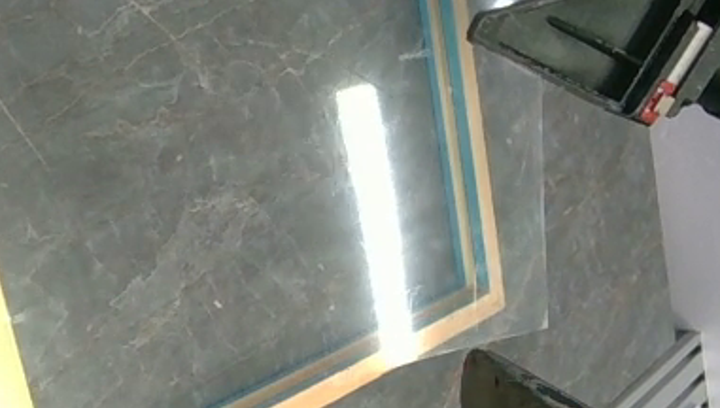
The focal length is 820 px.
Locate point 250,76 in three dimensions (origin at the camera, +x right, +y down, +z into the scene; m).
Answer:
(-0.057, -0.064, 0.416)

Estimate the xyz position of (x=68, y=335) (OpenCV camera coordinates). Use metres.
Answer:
(-0.127, 0.057, 0.339)

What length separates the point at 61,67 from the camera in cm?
33.9

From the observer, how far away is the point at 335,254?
0.460m

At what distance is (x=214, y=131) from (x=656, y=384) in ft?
1.681

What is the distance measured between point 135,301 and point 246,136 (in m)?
0.103

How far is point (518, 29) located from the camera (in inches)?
16.40

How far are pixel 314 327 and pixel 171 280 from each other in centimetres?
9.9

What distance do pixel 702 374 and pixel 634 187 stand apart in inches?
8.74

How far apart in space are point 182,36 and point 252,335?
5.99 inches

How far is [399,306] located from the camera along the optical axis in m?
0.499

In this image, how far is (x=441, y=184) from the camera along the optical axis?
0.528 m

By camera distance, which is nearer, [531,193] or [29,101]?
[29,101]

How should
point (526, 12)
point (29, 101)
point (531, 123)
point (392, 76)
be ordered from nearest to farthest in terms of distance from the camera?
point (29, 101) → point (526, 12) → point (392, 76) → point (531, 123)

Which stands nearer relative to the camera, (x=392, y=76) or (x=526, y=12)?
(x=526, y=12)

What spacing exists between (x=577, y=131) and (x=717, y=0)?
9.40 inches

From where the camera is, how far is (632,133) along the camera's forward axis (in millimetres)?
710

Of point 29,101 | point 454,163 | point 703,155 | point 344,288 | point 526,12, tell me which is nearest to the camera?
point 29,101

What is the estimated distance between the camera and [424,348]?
50.3 centimetres

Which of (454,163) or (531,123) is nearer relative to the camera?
(454,163)

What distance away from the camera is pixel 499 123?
1.880 ft

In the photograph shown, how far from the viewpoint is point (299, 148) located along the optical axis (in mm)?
439

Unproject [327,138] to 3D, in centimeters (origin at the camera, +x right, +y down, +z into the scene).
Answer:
(-2.0, -3.5, 45.5)
